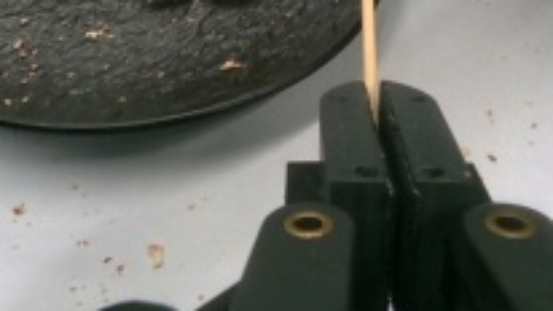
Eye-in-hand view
Query: Depth estimate for the point at (210, 207), please. Give it in cm.
Result: 18.8 centimetres
Query: Is there a black round plate in view? True or false?
Result: True
Query: Depth to the point at (232, 92), please. Give it in cm.
Result: 18.7 centimetres
